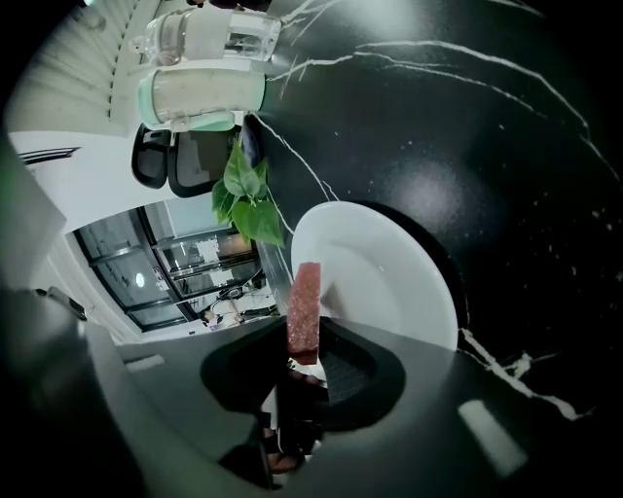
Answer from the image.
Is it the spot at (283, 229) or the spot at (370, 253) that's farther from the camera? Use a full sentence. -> In terms of distance to the camera, between the spot at (283, 229) and the spot at (370, 253) the larger belongs to the spot at (283, 229).
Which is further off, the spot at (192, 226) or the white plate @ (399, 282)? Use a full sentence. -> In terms of distance to the camera, between the spot at (192, 226) and the white plate @ (399, 282) the larger belongs to the spot at (192, 226).
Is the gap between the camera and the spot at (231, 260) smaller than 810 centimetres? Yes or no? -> yes
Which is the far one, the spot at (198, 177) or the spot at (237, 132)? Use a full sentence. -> Between the spot at (198, 177) and the spot at (237, 132), the one lying at greater depth is the spot at (237, 132).
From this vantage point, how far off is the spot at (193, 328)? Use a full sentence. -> From the lens, the spot at (193, 328) is about 346 centimetres away.
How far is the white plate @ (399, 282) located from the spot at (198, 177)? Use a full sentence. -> The direct distance between the white plate @ (399, 282) and the spot at (198, 177) works out to 75 centimetres.
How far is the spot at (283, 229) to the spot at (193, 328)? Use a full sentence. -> Measured point to point, the spot at (283, 229) and the spot at (193, 328) are 536 centimetres apart.
